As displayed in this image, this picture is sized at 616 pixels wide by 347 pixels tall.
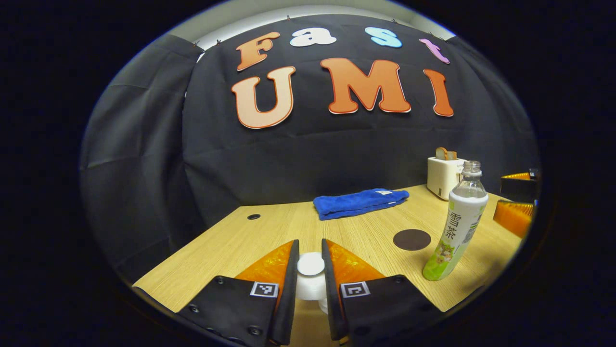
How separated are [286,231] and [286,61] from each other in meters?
0.809

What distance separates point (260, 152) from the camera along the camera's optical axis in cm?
65.4

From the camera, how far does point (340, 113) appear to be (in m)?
0.574

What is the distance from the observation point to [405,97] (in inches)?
19.05

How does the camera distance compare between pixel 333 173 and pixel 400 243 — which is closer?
pixel 400 243

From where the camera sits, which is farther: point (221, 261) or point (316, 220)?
point (316, 220)

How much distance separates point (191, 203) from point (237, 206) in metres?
0.258

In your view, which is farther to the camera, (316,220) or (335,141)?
(335,141)

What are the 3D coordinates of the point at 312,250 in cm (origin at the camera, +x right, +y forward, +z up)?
(1.0, 34.2, -20.8)

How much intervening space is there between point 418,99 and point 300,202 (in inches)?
30.87

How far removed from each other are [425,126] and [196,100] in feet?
3.730

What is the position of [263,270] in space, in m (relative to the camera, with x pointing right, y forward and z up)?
(-0.031, 0.085, -0.074)

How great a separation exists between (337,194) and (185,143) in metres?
0.814

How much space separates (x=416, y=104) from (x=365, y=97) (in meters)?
0.238

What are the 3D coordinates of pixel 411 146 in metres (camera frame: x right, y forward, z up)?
(0.460, 0.565, 0.150)

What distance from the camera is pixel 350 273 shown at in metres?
0.081

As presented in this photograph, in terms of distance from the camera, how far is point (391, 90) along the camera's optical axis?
49.2cm

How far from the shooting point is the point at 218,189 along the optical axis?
690mm

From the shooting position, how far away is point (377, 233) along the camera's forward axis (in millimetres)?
360

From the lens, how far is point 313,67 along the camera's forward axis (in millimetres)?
523

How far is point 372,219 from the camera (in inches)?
17.83
